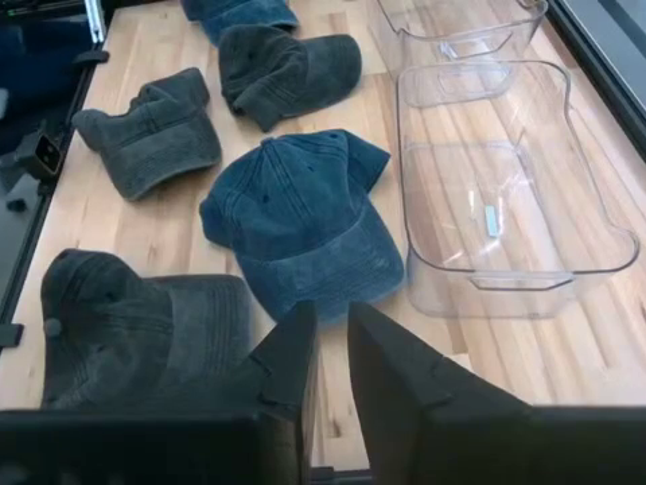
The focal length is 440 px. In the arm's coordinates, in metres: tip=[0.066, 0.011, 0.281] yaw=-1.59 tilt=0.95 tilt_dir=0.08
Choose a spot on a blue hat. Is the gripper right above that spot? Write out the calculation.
Blue hat: at (288, 210)
Where the gripper would land: (357, 468)
Offset right in the picture ~ -0.050 m
Offset up in the picture ~ 0.221 m
Picture right, in the arm's axes = (cos(yaw), sin(yaw)) = (cos(-1.59), sin(-1.59)) = (-0.019, -1.000)
Picture up, in the arm's axes = (-sin(yaw), cos(yaw)) = (1.000, -0.019)
Move = offset right * picture right + offset up * picture up = -0.050 * (-0.019, -1.000) + 0.221 * (1.000, -0.019) = (0.222, 0.046) m
Goal = tip + move = (0.066, 0.011) + (0.222, 0.046) = (0.288, 0.057) m
Length of the move = sqrt(0.222**2 + 0.046**2) = 0.227 m
Lined up (within 0.02 m)? 0.227 >= 0.02, so no
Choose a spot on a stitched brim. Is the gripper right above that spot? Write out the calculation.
Stitched brim: at (347, 271)
Where the gripper would land: (357, 468)
Offset right in the picture ~ 0.003 m
Offset up in the picture ~ 0.163 m
Picture right, in the arm's axes = (cos(yaw), sin(yaw)) = (cos(-1.59), sin(-1.59)) = (-0.019, -1.000)
Picture up, in the arm's axes = (-sin(yaw), cos(yaw)) = (1.000, -0.019)
Move = offset right * picture right + offset up * picture up = 0.003 * (-0.019, -1.000) + 0.163 * (1.000, -0.019) = (0.163, -0.006) m
Goal = tip + move = (0.066, 0.011) + (0.163, -0.006) = (0.229, 0.005) m
Length of the move = sqrt(0.163**2 + (-0.006)**2) = 0.163 m
Lined up (within 0.02 m)? 0.163 >= 0.02, so no
